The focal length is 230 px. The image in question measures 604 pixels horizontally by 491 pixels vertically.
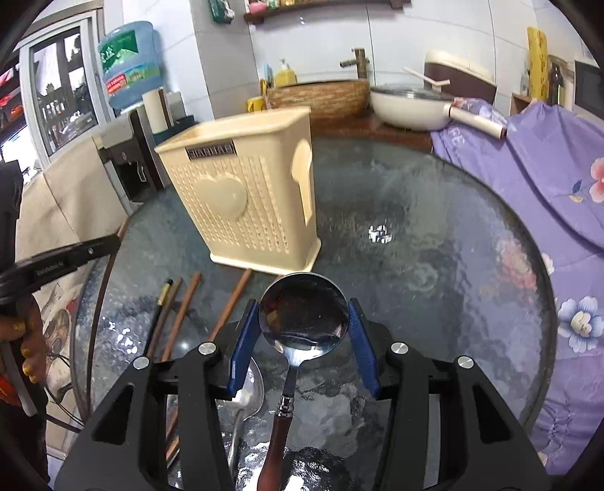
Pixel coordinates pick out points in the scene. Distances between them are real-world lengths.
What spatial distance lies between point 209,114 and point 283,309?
0.96m

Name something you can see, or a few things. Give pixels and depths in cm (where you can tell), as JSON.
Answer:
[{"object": "basket", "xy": [248, 196], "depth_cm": 18.8}, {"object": "metal spoon", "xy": [304, 309], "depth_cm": 11.3}, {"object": "purple flowered cloth", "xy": [547, 181]}, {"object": "white pan", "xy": [411, 105], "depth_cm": 51.0}]

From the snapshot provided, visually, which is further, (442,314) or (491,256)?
(491,256)

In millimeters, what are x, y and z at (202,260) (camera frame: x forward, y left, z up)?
(287, 131, -21)

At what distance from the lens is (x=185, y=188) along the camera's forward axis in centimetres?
20.6

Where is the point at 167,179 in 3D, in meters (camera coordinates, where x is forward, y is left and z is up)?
(0.819, 0.557, 0.267)

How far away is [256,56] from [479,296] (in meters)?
1.31

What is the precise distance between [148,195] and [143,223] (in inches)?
25.25

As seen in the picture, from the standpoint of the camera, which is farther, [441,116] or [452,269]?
[441,116]

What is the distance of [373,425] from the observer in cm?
12.6

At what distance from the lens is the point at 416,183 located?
0.36m

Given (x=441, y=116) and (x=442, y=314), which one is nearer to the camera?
(x=442, y=314)

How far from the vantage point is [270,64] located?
908 mm

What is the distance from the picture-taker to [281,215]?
0.19 meters

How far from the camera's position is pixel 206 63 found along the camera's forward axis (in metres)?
0.66

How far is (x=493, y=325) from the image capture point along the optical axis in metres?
0.16

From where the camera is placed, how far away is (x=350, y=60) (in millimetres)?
715

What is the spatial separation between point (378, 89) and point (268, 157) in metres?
0.63
